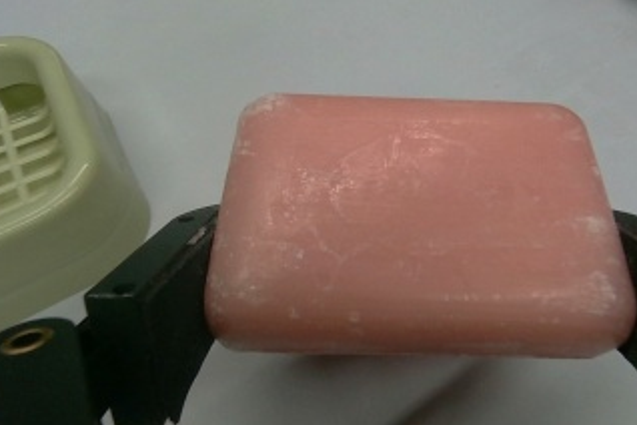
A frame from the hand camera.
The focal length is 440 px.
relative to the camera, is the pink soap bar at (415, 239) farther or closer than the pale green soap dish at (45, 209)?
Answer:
Closer
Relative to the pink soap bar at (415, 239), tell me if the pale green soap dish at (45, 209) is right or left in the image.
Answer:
Left
